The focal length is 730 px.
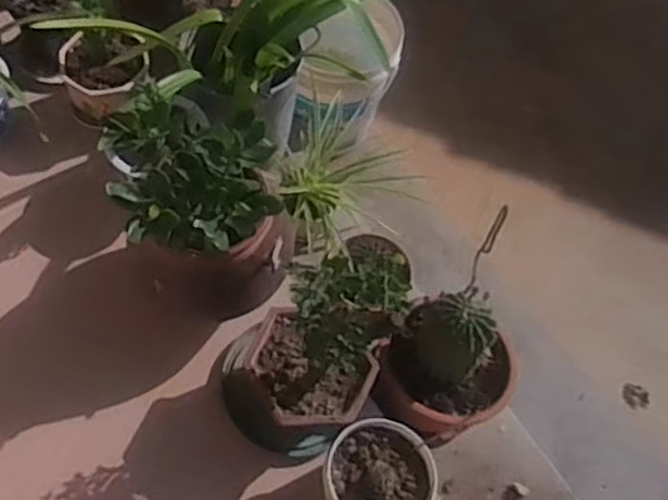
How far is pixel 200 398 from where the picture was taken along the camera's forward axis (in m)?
1.279

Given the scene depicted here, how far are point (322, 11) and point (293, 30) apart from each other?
66 millimetres

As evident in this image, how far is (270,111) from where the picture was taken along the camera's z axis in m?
1.461

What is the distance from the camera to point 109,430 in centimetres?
122.2

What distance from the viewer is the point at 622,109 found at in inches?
78.80

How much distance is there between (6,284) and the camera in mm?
1315

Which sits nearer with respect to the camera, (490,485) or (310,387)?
(310,387)

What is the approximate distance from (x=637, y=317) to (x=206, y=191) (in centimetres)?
128.0

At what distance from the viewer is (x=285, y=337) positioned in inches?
46.89

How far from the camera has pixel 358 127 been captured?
5.968ft

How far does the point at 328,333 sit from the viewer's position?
1.059 m

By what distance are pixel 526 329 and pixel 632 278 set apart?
1.153 ft

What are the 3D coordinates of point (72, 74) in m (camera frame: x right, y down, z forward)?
(-0.526, -0.352, 1.395)

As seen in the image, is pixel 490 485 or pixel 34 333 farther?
pixel 490 485

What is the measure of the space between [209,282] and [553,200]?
3.572 ft

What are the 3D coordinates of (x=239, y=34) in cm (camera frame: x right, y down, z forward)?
(-18.9, -42.4, 140.5)

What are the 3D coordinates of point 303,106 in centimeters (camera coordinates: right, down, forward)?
(-7.5, -32.7, 164.9)

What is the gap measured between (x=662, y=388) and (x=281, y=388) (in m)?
1.103

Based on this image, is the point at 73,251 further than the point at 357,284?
Yes

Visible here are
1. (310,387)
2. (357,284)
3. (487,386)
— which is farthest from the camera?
(487,386)

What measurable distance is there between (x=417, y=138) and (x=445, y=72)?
0.335 meters

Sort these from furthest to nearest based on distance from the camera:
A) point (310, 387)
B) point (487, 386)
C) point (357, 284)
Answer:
point (487, 386) → point (310, 387) → point (357, 284)

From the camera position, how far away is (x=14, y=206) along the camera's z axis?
55.07 inches
